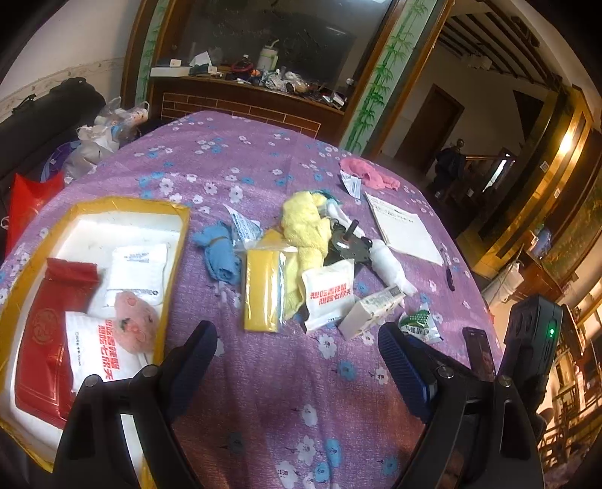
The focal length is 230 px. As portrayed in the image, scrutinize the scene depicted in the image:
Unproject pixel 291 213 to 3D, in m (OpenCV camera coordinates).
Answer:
(-0.006, -0.055, 0.274)

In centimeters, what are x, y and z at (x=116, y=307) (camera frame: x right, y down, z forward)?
(-14.9, 3.9, 14.5)

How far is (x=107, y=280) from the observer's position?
7.51 inches

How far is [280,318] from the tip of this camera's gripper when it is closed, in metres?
0.09

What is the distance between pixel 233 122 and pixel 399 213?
1.873 ft

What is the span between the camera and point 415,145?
3.87 meters

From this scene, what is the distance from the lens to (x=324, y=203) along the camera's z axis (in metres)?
0.31

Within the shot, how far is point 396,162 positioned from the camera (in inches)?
157.07

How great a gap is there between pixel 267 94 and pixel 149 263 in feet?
3.88

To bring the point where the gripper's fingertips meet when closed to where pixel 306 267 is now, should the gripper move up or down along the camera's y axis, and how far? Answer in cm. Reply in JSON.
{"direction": "up", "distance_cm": 2.6}

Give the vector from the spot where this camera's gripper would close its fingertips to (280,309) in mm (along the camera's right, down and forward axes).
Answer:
(-16, 14, 92)

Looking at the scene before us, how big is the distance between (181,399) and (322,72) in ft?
4.97

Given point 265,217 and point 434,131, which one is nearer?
point 265,217

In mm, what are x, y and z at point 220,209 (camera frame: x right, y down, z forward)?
(-116, -77, 333)

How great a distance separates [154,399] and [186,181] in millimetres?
336

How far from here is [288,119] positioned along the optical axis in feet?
3.68

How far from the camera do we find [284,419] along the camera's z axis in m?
0.17

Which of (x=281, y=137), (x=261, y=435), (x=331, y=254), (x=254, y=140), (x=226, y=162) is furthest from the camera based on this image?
(x=281, y=137)

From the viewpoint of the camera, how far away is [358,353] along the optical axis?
0.24m

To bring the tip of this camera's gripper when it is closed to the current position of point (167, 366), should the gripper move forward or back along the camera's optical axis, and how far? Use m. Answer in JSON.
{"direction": "back", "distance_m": 0.059}

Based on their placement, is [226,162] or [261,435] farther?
[226,162]

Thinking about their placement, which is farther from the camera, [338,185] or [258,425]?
[338,185]

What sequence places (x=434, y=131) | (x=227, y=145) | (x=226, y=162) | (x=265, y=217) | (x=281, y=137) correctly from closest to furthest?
(x=265, y=217)
(x=226, y=162)
(x=227, y=145)
(x=281, y=137)
(x=434, y=131)

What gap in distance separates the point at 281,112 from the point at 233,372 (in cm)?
128.1

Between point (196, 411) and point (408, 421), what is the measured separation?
0.727 ft

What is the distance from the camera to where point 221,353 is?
0.20 meters

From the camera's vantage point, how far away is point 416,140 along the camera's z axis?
12.454 feet
